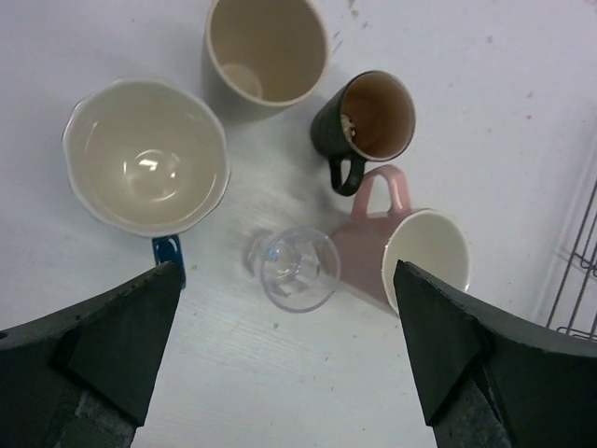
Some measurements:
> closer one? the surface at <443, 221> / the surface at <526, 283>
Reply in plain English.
Comparing how far the surface at <443, 221> and the surface at <526, 283> are from the camera, the nearer is the surface at <443, 221>.
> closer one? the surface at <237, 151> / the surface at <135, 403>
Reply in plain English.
Comparing how far the surface at <237, 151> and the surface at <135, 403> are from the camera, the nearer is the surface at <135, 403>.
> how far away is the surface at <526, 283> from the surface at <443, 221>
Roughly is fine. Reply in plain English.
As the crow flies, the surface at <443, 221> to the surface at <526, 283> is 278 mm.
